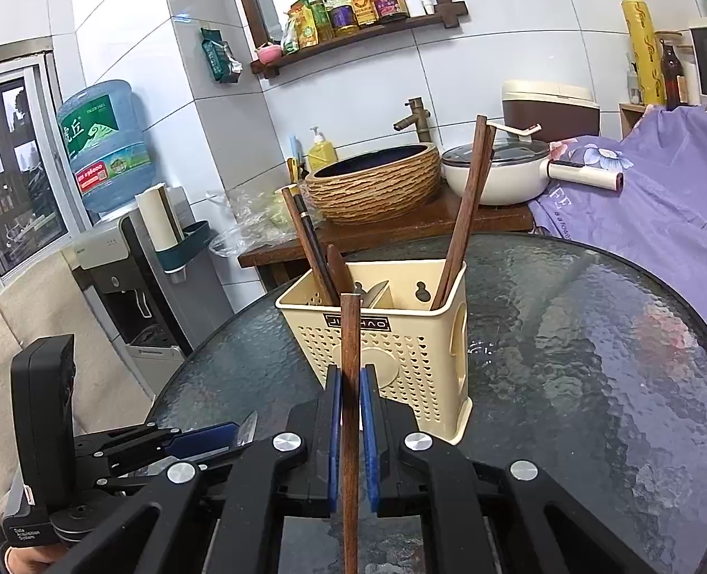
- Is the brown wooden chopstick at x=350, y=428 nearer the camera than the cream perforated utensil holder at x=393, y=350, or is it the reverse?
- Going with the brown wooden chopstick.
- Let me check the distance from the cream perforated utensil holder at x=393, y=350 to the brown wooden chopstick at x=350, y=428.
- Best guess: 12.7cm.
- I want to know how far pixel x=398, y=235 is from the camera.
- That's 79.8cm.
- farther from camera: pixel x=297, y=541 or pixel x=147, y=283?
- Pixel x=147, y=283 is deeper.
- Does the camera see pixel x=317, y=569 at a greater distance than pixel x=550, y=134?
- Nope.
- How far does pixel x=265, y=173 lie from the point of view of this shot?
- Its depth is about 113.2cm.
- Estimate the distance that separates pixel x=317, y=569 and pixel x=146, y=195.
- It comes to 86.7cm.
